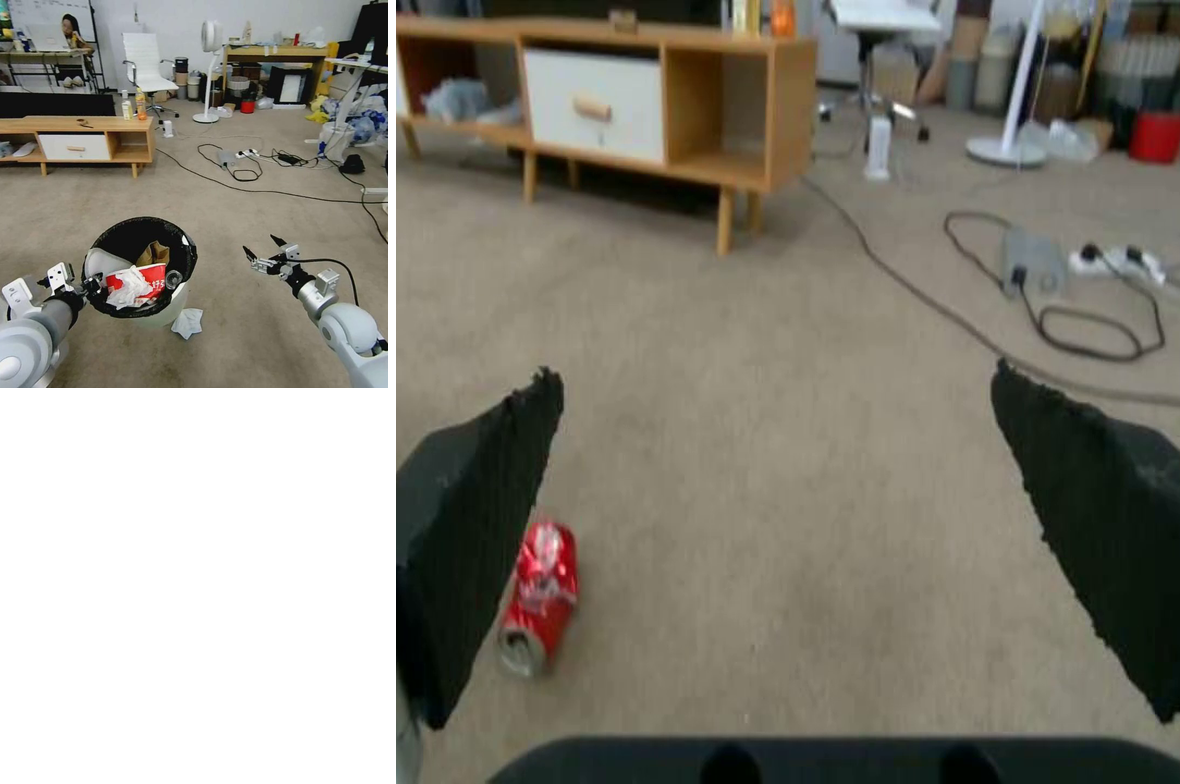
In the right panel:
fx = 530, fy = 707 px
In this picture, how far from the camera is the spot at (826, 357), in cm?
Roughly 104.8 cm.
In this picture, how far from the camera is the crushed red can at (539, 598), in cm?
Roughly 53.6 cm.
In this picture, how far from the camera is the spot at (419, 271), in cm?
Roughly 119.4 cm.
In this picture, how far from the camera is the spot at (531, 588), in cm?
Roughly 54.5 cm.
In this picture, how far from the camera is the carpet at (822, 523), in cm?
Roughly 72.6 cm.
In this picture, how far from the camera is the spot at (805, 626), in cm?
Roughly 60.5 cm.
